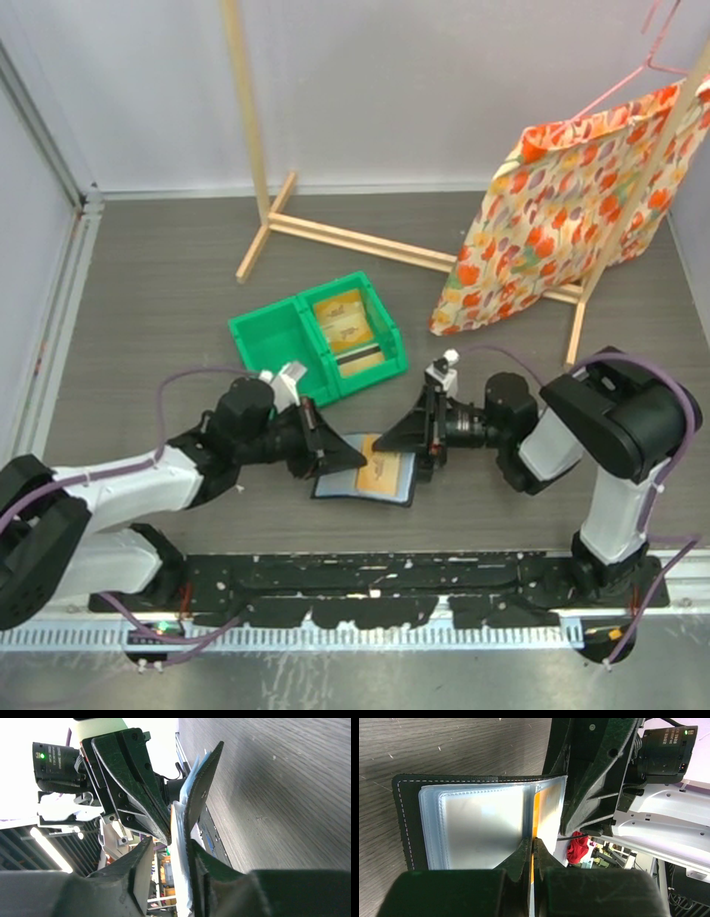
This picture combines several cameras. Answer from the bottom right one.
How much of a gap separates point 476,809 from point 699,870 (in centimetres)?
91.0

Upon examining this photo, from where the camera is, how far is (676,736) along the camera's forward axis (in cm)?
20.3

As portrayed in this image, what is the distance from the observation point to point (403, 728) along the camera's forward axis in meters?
0.111

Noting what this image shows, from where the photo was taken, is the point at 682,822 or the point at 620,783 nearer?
the point at 620,783

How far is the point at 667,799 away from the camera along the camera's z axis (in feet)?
0.878

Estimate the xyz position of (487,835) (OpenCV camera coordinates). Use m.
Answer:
(-0.033, 0.011, 0.123)

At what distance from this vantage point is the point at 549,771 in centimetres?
17.3

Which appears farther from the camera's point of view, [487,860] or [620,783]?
[620,783]

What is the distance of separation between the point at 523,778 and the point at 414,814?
7.0 cm

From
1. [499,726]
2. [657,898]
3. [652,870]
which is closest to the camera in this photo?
[657,898]

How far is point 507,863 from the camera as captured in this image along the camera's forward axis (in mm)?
88

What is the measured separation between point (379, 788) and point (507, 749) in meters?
0.138

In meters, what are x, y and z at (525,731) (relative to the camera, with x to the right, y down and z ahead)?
(-0.013, -0.115, 0.235)

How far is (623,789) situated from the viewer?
11.06 inches

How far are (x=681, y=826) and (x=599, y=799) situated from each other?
253 millimetres

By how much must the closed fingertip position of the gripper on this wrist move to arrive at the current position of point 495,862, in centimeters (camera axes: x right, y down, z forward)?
(-2.7, 1.6, -1.4)

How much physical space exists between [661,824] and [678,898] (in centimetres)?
67.0

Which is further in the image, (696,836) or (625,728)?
(696,836)

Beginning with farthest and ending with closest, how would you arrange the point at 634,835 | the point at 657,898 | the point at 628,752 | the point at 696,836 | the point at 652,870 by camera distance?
the point at 652,870 > the point at 634,835 > the point at 696,836 > the point at 628,752 > the point at 657,898

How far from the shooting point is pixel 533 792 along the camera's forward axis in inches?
5.20

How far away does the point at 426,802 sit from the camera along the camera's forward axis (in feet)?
0.322

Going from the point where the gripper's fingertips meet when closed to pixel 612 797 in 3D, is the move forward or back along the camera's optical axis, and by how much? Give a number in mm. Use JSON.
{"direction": "forward", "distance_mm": 33}

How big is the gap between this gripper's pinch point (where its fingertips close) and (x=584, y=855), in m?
0.787

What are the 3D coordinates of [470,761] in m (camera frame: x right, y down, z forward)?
(-0.061, -0.054, 0.169)

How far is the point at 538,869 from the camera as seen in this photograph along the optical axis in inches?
3.09

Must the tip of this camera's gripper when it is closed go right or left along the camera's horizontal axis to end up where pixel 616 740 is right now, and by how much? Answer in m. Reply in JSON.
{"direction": "right", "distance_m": 0.070}

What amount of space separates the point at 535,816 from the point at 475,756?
0.285 feet
